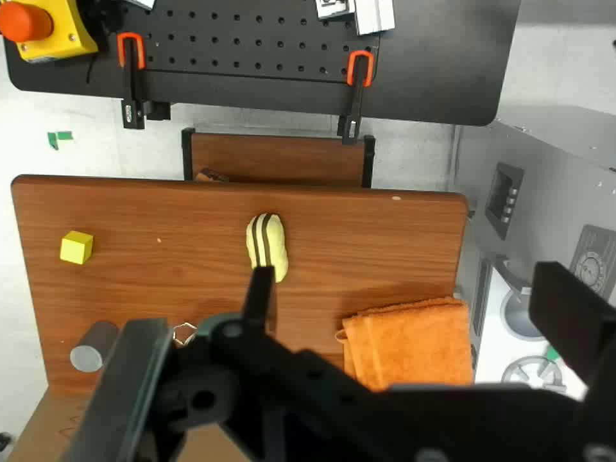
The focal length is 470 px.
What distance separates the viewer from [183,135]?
4.214 ft

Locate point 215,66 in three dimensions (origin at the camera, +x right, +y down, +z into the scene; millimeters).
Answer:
(-109, -196, 567)

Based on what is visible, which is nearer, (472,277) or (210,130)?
(472,277)

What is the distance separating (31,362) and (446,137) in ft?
5.032

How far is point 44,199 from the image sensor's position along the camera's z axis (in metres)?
0.642

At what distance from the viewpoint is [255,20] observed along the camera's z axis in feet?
1.788

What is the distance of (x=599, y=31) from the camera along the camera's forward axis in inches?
45.96

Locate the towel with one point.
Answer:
(412, 343)

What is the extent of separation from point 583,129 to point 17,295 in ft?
5.379

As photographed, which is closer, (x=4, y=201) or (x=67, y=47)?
(x=67, y=47)

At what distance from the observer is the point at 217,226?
64.3 centimetres

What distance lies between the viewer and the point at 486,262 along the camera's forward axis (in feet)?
3.372

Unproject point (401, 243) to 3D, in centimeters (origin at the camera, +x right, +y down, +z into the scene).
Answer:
(12.7, 1.7, 63.7)

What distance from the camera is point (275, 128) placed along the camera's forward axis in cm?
129.5

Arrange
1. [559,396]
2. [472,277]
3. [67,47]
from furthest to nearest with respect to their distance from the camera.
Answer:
[472,277], [67,47], [559,396]

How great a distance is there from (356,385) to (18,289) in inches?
67.62

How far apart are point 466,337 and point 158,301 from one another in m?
0.447

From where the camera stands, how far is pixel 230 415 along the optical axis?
115 millimetres
